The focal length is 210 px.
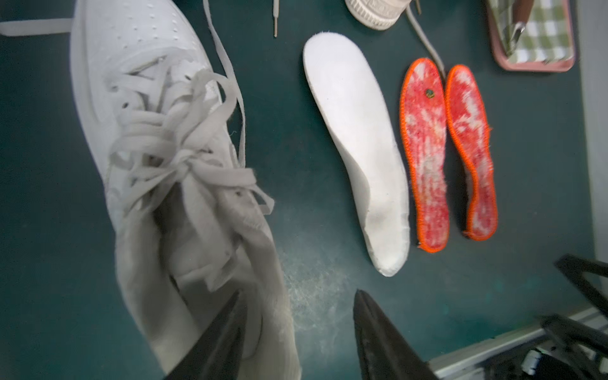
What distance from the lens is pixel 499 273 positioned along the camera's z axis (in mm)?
316

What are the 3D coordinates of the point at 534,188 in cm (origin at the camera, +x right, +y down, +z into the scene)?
(38.7, 0.5, 35.2)

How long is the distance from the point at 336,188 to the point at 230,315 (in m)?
0.173

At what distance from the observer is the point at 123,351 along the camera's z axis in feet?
0.555

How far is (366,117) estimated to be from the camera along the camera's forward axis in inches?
8.83

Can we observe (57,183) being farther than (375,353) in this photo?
Yes

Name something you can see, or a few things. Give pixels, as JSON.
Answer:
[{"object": "white lace-up shoe", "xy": [148, 131]}]

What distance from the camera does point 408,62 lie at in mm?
273

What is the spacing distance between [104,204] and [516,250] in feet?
1.715

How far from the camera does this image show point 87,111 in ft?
0.465

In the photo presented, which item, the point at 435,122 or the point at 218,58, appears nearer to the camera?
the point at 218,58

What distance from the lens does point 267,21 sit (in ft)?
0.705

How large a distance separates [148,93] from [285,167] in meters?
0.121

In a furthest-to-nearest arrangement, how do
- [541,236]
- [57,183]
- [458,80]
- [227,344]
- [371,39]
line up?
[541,236] → [458,80] → [371,39] → [57,183] → [227,344]

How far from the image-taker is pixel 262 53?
212mm

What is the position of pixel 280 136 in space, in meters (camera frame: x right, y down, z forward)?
(-0.021, -0.046, 0.216)

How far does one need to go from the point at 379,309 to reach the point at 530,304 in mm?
441

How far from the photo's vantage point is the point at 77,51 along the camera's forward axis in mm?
144
